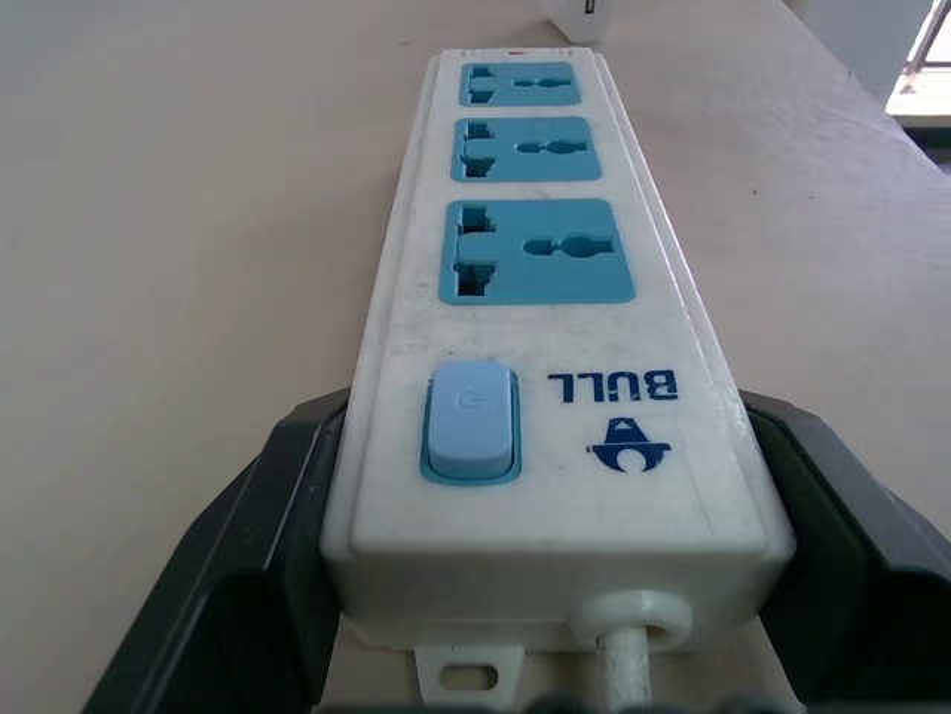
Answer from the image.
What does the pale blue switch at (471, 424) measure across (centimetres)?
The width across the pale blue switch at (471, 424) works out to 1.1 centimetres.
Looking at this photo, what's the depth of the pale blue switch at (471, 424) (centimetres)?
The pale blue switch at (471, 424) lies at roughly 7.5 centimetres from the camera.
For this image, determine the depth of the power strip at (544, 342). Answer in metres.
The camera sees the power strip at (544, 342) at a depth of 0.089 metres.
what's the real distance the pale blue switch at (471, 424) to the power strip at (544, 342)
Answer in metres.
The 3D distance between the pale blue switch at (471, 424) and the power strip at (544, 342) comes to 0.021 metres.
